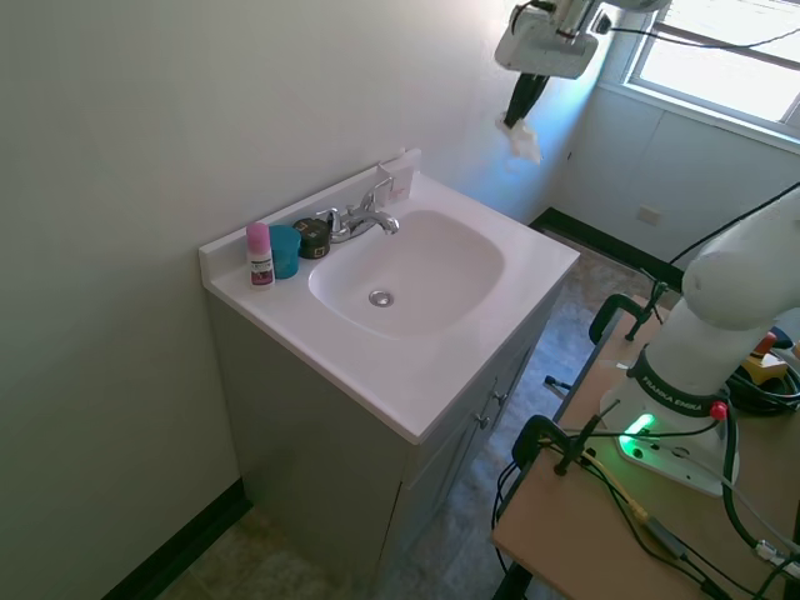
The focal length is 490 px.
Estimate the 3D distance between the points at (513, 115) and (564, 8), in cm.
18.1
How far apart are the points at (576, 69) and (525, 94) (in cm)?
10.4
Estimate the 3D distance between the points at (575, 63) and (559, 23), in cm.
11.1
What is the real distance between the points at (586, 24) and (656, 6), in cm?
10.0
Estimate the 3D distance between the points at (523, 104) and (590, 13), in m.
0.163
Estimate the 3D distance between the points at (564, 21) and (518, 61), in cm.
8.3
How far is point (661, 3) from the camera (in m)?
0.662
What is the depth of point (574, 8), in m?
0.718
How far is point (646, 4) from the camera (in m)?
0.657
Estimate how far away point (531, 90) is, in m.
0.829
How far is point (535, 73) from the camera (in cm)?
80.4
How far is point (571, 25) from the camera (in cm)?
73.4
